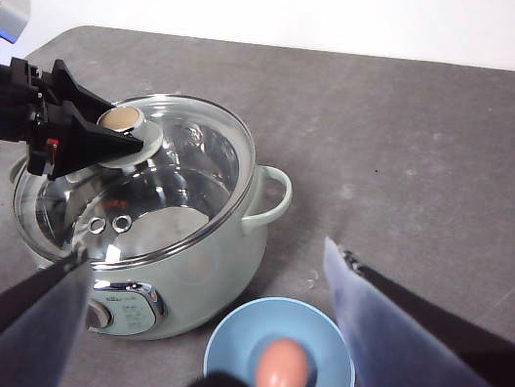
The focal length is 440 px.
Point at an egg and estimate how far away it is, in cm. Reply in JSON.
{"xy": [282, 373], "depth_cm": 36.3}
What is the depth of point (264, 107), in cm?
70.2
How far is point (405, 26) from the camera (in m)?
0.71
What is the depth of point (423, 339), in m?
0.09
